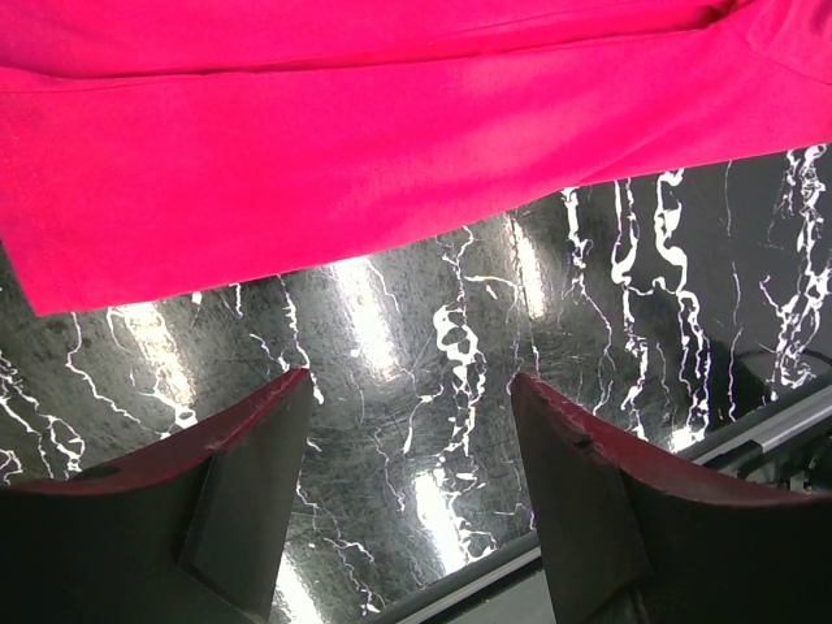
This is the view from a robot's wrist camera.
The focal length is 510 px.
fingertips to the magenta cloth seen at (195,143), forward component along the tool axis only?
Answer:
around 122 millimeters
The magenta cloth seen at (195,143) — left of the gripper or not?
Answer:
yes
